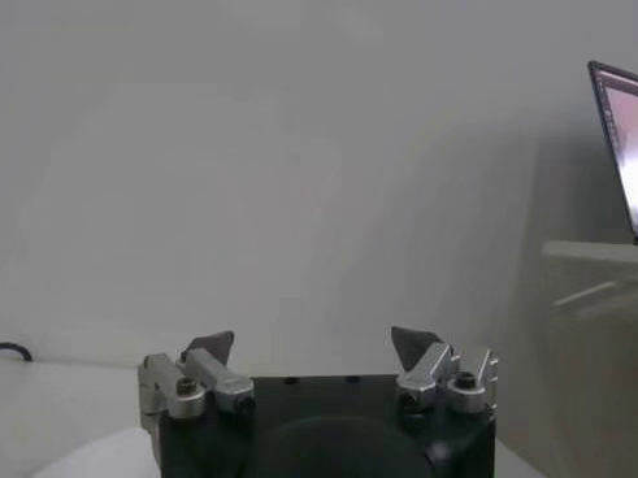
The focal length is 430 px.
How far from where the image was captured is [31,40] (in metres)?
0.468

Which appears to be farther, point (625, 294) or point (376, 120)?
point (376, 120)

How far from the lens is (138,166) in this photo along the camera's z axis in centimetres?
50.1

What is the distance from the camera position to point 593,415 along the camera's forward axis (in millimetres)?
675

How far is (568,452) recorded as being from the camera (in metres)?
0.666

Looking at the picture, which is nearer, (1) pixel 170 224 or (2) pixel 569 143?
(1) pixel 170 224

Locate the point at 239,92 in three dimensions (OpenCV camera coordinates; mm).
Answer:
(-98, -179, 523)

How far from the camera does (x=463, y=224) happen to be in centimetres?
60.4

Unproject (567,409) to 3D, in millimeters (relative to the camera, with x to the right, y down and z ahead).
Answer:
(380, 262, 662)

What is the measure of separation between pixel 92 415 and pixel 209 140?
321 millimetres

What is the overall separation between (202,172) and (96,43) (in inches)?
7.32

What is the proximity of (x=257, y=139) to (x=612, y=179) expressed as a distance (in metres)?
0.538

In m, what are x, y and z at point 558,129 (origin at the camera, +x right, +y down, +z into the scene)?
(0.347, -0.159, 0.634)

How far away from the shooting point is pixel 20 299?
0.479 metres

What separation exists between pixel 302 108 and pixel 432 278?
287mm

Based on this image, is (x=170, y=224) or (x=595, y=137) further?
(x=595, y=137)

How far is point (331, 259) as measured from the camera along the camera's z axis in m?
0.562

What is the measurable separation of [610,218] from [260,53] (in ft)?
1.867

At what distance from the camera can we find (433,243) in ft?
1.951

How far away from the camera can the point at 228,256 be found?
20.89 inches

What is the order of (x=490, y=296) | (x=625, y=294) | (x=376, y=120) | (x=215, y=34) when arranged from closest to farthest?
(x=625, y=294) → (x=215, y=34) → (x=376, y=120) → (x=490, y=296)

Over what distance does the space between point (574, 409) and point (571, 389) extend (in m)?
0.035

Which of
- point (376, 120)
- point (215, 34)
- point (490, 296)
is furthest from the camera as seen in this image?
point (490, 296)
